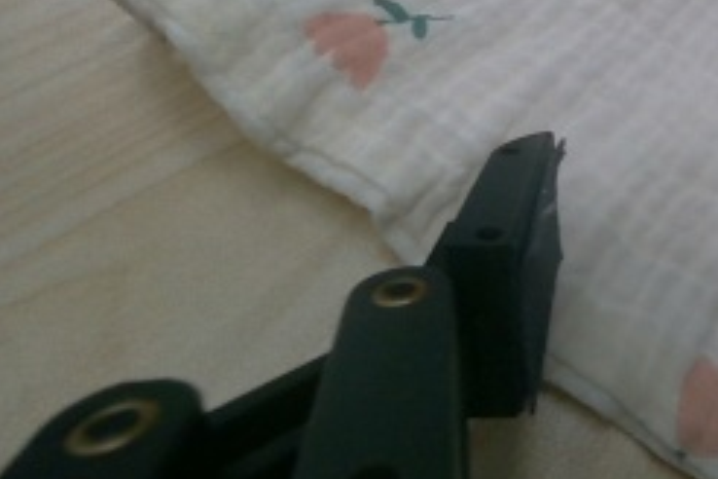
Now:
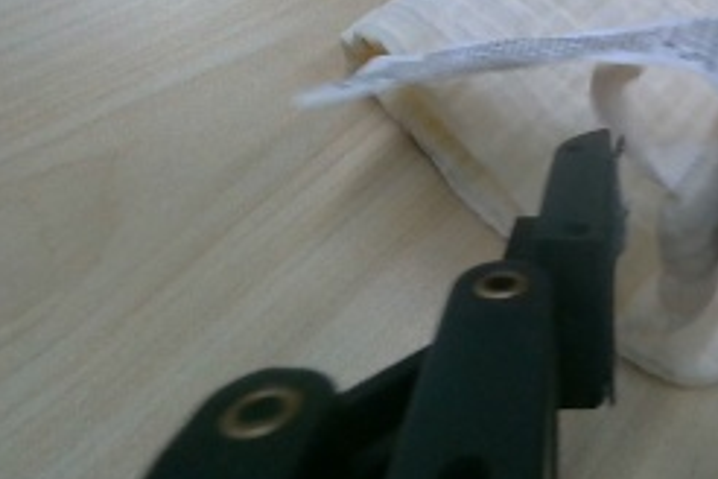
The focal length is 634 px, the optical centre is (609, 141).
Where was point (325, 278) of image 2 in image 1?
hidden
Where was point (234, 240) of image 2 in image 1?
hidden
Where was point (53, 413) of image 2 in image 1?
out of view
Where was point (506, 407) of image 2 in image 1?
on the gripper
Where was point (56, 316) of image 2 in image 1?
out of view
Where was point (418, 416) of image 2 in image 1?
on the gripper
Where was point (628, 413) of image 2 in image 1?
out of view
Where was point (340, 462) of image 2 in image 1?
on the gripper
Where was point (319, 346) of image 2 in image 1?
out of view
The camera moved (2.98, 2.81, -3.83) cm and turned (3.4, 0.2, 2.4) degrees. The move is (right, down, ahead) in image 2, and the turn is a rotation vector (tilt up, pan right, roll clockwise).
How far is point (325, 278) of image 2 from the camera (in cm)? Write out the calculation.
Same point in image 1: hidden, so can't triangulate
Estimated depth ≈ 13.1 cm
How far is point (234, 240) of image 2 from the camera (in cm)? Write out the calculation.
Same point in image 1: hidden, so can't triangulate
Estimated depth ≈ 13.2 cm
